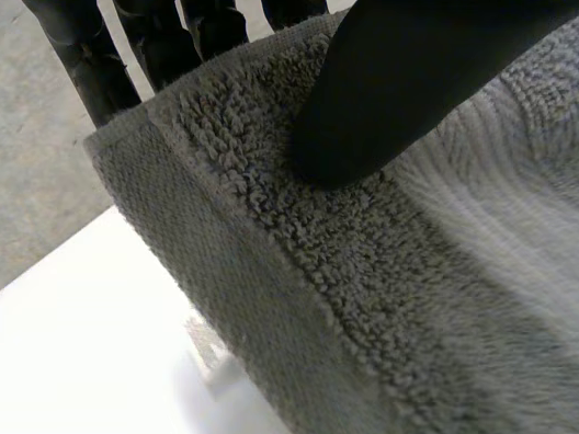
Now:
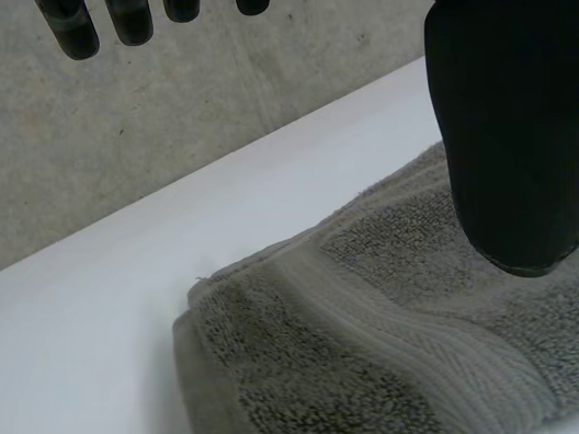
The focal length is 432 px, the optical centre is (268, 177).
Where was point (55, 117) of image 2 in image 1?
[0, 139]
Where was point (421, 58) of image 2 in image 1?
hidden
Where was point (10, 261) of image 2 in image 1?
out of view
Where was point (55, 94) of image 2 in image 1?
out of view
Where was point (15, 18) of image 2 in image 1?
out of view
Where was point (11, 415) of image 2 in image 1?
out of view
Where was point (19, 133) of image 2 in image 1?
out of view
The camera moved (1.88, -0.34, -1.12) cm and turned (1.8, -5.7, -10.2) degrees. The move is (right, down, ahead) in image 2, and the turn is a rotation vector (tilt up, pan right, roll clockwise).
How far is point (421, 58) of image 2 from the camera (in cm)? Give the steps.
Match in image 1: hidden, so can't triangulate
Depth by eye: about 75.4 cm
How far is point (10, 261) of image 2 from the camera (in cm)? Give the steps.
Match in image 1: out of view, so can't triangulate
Depth by eye: about 58.7 cm
